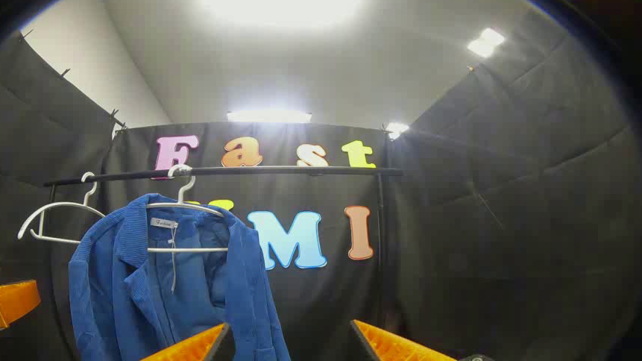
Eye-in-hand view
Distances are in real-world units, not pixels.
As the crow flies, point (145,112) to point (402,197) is 9.1 ft.
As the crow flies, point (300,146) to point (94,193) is 4.2 ft.
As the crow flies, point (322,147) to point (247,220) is 2.2 ft.
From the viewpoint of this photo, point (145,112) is 7.0 ft away.
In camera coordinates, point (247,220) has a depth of 3.5 ft.
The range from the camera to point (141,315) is 0.8 ft.
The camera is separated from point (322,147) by 4.7 ft.
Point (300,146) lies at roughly 4.6 ft from the camera.
